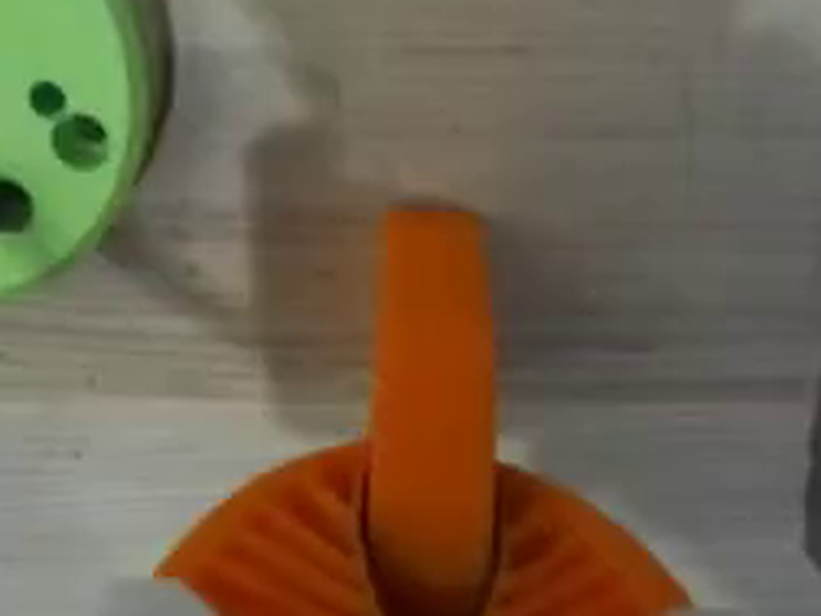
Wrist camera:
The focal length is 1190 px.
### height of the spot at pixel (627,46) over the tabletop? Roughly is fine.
0 cm

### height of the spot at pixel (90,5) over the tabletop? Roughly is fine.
2 cm

